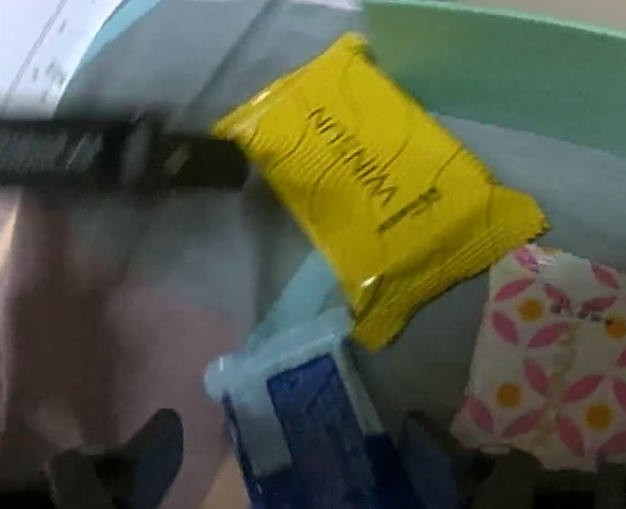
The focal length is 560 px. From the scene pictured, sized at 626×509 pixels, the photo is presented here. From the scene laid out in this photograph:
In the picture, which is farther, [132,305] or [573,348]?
[132,305]

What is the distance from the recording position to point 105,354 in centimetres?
19.9

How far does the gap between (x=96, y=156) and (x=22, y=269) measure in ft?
0.436

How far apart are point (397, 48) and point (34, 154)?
0.120 m

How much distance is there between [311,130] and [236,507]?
0.128 m

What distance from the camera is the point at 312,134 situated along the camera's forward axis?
19.2cm

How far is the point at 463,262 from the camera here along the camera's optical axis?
0.165 m

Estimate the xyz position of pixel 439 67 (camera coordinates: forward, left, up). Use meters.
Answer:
(0.178, -0.042, 0.063)

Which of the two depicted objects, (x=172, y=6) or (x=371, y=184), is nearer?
(x=371, y=184)

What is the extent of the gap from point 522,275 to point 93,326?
0.514 feet

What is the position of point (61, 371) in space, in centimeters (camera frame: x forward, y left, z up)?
(20.3, 9.9, -4.5)

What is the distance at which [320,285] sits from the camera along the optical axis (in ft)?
0.601

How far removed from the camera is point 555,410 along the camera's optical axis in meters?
0.139

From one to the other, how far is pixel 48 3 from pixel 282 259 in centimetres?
30.5

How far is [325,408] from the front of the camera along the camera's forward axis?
13.6 cm

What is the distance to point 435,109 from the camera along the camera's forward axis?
199 millimetres

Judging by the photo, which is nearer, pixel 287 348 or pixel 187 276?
pixel 287 348

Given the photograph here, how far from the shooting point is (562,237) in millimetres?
165

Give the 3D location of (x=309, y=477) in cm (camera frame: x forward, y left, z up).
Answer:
(12.9, 0.1, -5.4)

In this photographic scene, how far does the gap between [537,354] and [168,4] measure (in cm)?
26.7

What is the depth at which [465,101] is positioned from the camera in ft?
0.612

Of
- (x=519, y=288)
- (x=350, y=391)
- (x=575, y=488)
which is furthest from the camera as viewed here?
(x=519, y=288)

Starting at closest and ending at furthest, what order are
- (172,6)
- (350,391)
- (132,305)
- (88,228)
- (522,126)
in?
(350,391), (522,126), (132,305), (88,228), (172,6)
